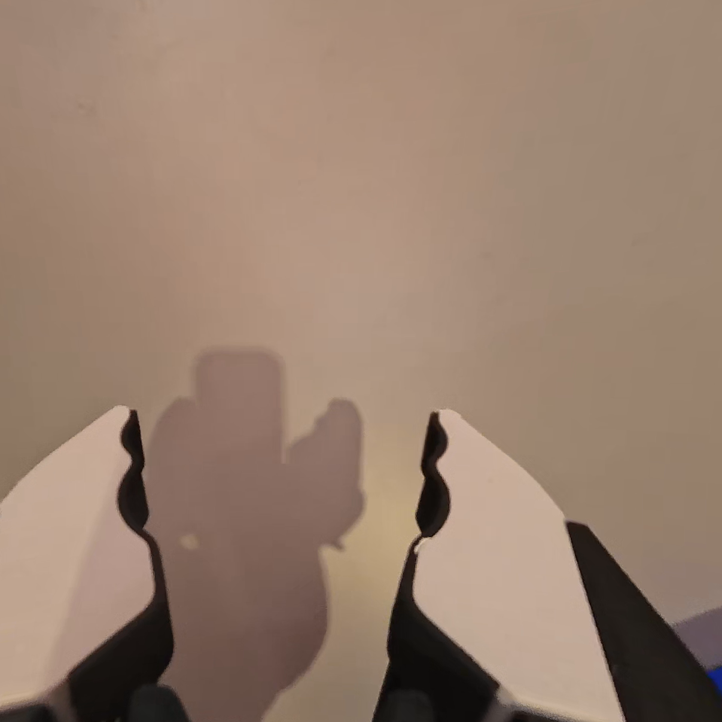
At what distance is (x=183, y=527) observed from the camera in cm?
25.0

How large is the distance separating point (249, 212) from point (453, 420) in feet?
0.705

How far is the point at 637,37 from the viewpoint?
329 millimetres

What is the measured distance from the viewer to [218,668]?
0.769 ft

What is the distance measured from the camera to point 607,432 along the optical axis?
0.922ft

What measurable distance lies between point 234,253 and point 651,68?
0.250 m

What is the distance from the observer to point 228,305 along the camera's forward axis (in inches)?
11.00

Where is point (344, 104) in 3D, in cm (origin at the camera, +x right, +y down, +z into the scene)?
(-1.3, -14.3, 31.0)

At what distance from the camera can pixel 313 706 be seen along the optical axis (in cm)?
23.5

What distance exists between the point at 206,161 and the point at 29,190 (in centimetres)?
10.8

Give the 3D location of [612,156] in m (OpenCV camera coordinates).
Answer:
(0.134, -0.106, 0.314)

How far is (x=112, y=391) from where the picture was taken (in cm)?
26.3

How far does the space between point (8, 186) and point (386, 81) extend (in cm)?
23.2

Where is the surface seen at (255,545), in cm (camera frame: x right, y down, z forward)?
(-5.9, 10.5, 25.1)

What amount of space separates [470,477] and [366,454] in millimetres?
171

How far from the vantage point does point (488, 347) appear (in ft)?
0.939

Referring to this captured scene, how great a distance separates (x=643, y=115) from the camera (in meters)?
0.320
